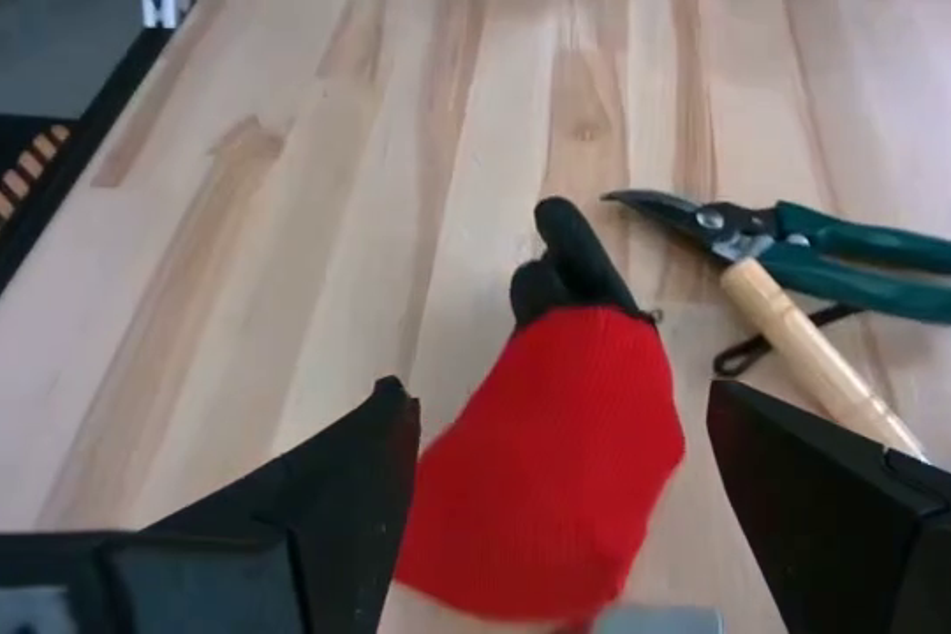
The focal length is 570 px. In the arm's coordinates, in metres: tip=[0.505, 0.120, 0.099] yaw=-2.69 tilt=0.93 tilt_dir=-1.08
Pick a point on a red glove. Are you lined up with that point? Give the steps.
Red glove: pixel (553, 439)
Spot straight below the gripper: (575, 484)
Error right in the picture ≈ -0.005 m
Error up in the picture ≈ 0.011 m
Picture right, in the arm's axes = (cos(yaw), sin(yaw)) = (cos(-2.69), sin(-2.69)) = (-0.900, -0.436)
Picture up, in the arm's axes = (-sin(yaw), cos(yaw)) = (0.436, -0.900)
Move = error right * picture right + error up * picture up = -0.005 * (-0.900, -0.436) + 0.011 * (0.436, -0.900) = (0.009, -0.008) m
Target = tip + move = (0.505, 0.120) + (0.009, -0.008) = (0.514, 0.112) m
Length of the move = sqrt(0.009^2 + (-0.008)^2) = 0.012 m
Lined up (within 0.02 m)? 0.012 < 0.02, so yes
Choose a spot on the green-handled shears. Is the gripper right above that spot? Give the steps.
Green-handled shears: pixel (879, 289)
Spot straight below the gripper: (575, 484)
Error right in the picture ≈ 0.126 m
Error up in the picture ≈ 0.086 m
Picture right, in the arm's axes = (cos(yaw), sin(yaw)) = (cos(-2.69), sin(-2.69)) = (-0.900, -0.436)
Picture up, in the arm's axes = (-sin(yaw), cos(yaw)) = (0.436, -0.900)
Move = error right * picture right + error up * picture up = 0.126 * (-0.900, -0.436) + 0.086 * (0.436, -0.900) = (-0.076, -0.132) m
Target = tip + move = (0.505, 0.120) + (-0.076, -0.132) = (0.429, -0.012) m
Length of the move = sqrt((-0.076)^2 + (-0.132)^2) = 0.152 m
Lined up (within 0.02 m)? 0.152 >= 0.02, so no
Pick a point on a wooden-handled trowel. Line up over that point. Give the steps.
Wooden-handled trowel: pixel (816, 353)
Spot straight below the gripper: (575, 484)
Error right in the picture ≈ 0.094 m
Error up in the picture ≈ 0.058 m
Picture right, in the arm's axes = (cos(yaw), sin(yaw)) = (cos(-2.69), sin(-2.69)) = (-0.900, -0.436)
Picture up, in the arm's axes = (-sin(yaw), cos(yaw)) = (0.436, -0.900)
Move = error right * picture right + error up * picture up = 0.094 * (-0.900, -0.436) + 0.058 * (0.436, -0.900) = (-0.059, -0.093) m
Target = tip + move = (0.505, 0.120) + (-0.059, -0.093) = (0.446, 0.027) m
Length of the move = sqrt((-0.059)^2 + (-0.093)^2) = 0.110 m
Lined up before the move (within 0.02 m)? 0.110 >= 0.02, so no
